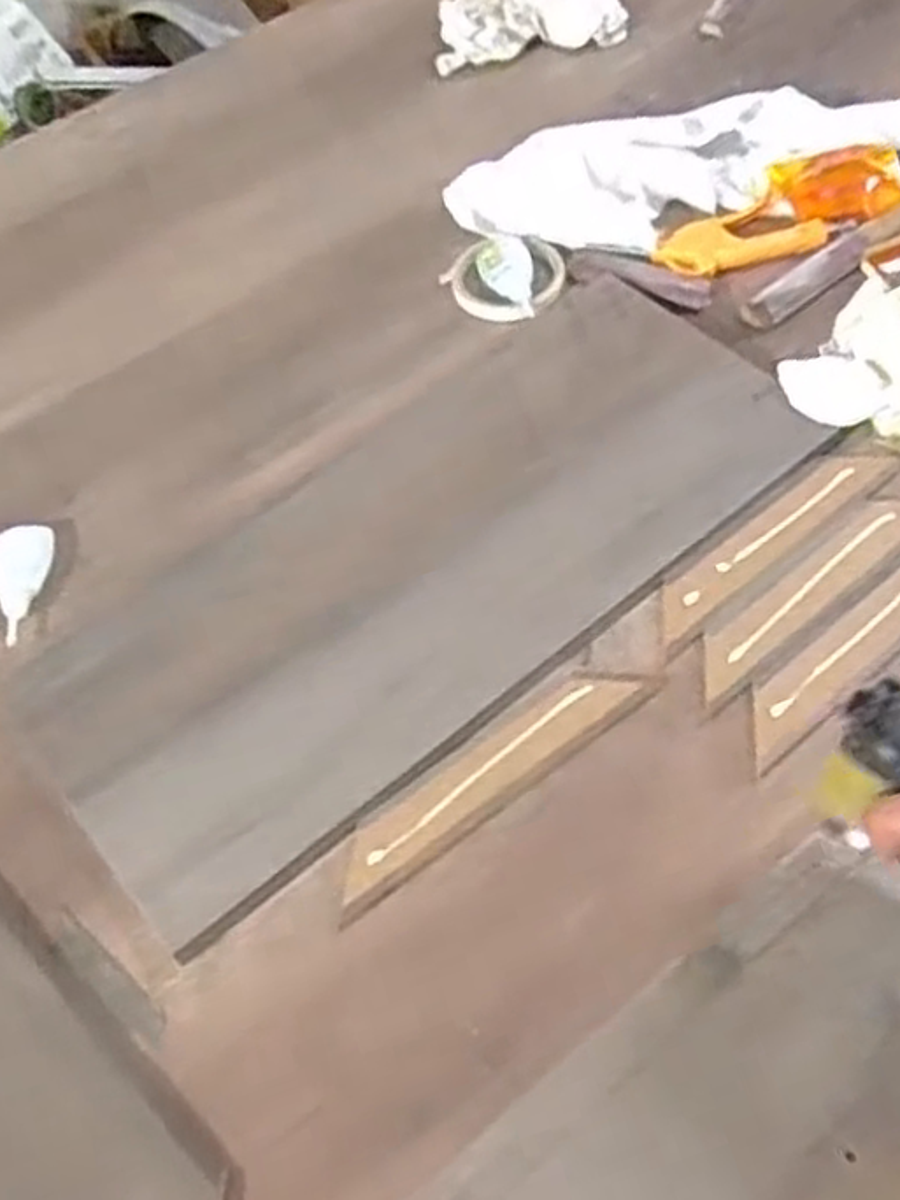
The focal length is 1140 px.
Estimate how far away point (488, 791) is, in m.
0.661
